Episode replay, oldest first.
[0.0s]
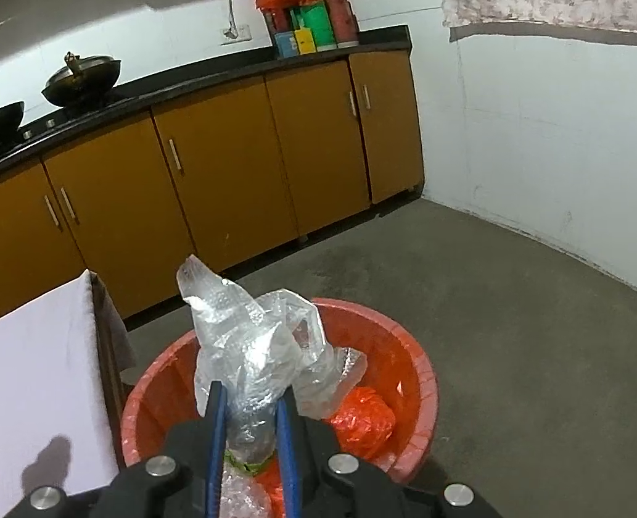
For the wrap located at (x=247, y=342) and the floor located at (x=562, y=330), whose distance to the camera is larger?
floor

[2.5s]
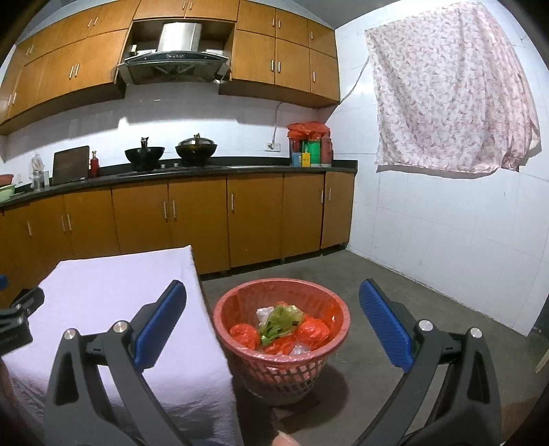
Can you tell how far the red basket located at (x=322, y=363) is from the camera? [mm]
351

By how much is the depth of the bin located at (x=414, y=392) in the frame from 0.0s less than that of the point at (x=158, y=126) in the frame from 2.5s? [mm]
1156

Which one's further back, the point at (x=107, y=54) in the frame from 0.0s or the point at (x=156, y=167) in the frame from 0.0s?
point at (x=107, y=54) in the frame from 0.0s

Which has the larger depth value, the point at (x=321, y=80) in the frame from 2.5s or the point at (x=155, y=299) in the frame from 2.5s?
point at (x=321, y=80) in the frame from 2.5s

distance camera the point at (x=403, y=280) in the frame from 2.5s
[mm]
1355

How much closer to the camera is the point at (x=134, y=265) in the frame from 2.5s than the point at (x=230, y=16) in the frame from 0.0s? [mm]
1014

